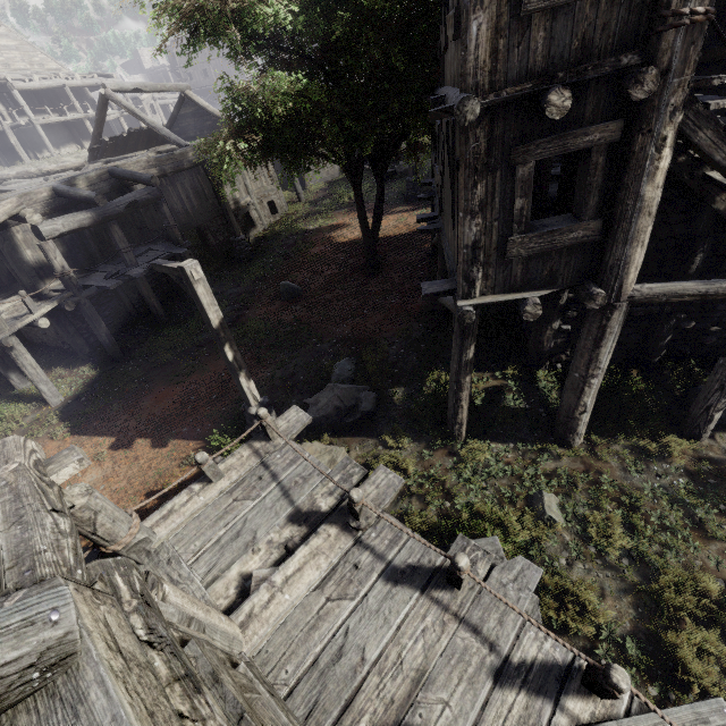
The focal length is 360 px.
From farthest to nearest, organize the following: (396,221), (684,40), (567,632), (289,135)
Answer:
(396,221) > (289,135) > (567,632) > (684,40)

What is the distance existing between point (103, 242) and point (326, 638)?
55.9 ft

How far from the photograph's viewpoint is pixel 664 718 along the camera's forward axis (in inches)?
120

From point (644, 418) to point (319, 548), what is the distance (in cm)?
721

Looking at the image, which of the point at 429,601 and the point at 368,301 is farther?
the point at 368,301

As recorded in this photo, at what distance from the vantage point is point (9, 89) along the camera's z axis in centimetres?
2595

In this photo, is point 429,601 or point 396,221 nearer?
point 429,601

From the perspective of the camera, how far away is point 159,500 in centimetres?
874

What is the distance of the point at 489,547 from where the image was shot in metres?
5.09

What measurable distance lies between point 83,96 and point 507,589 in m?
47.7

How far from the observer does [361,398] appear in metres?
9.13

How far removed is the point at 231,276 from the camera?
1811 centimetres

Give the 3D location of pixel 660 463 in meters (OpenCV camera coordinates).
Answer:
(5.80, 1.96, 7.07)

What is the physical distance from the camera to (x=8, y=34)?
27.7m

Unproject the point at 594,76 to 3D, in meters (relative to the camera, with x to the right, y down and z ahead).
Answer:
(2.78, -3.44, 4.36)

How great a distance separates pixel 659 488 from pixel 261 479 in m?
7.24

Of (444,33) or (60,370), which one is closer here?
(444,33)

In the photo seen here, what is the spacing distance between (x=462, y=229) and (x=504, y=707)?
5821mm

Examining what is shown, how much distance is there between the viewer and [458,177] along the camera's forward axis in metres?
5.29

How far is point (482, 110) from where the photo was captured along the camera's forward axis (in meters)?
4.68

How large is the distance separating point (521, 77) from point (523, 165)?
98 cm

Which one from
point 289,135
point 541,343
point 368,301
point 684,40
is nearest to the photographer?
point 684,40

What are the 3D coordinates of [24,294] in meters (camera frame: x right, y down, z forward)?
(-10.68, -2.16, 11.45)
